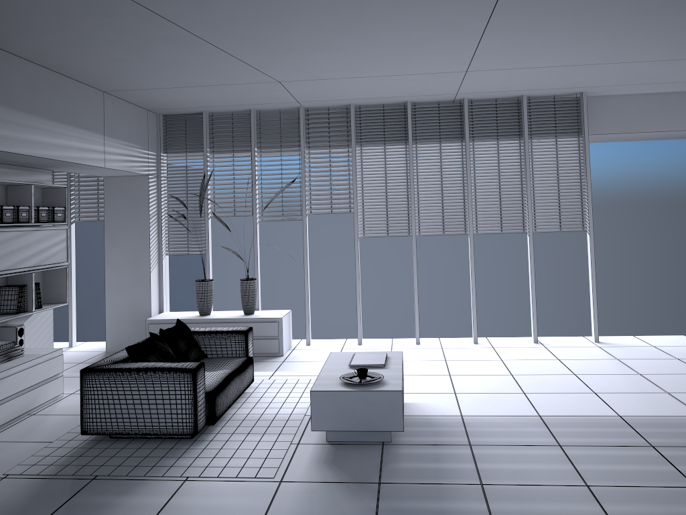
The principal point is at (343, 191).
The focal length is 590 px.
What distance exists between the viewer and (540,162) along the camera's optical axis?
24.3 ft

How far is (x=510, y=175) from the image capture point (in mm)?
7432

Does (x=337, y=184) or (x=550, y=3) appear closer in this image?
(x=550, y=3)

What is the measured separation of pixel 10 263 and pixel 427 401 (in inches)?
153

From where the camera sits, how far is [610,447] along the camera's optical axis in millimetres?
3972

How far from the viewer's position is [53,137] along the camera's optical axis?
549 cm

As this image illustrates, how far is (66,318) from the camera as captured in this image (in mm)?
13873

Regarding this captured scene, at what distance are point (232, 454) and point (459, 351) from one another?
11.6ft

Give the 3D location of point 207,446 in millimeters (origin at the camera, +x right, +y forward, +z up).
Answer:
(-968, 4213, -1814)

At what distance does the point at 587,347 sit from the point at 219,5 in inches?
221

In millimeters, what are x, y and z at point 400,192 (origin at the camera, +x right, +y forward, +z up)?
(745, 7593, -13)

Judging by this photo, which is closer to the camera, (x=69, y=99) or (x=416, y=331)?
(x=69, y=99)

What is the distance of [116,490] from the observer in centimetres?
356

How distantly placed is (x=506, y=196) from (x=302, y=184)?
2.59 meters

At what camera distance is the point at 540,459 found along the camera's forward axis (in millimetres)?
3824

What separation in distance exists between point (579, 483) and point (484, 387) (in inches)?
77.4

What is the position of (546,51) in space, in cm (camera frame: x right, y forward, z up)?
(185, 538, 128)

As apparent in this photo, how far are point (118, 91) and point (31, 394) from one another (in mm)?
3163

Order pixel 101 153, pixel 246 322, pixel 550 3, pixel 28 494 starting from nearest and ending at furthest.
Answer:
pixel 28 494, pixel 550 3, pixel 101 153, pixel 246 322

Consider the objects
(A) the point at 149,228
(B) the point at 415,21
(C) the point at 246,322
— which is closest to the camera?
(B) the point at 415,21

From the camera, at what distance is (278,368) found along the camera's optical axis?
6.37 m

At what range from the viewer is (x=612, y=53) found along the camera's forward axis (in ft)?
18.1

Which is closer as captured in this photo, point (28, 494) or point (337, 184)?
point (28, 494)
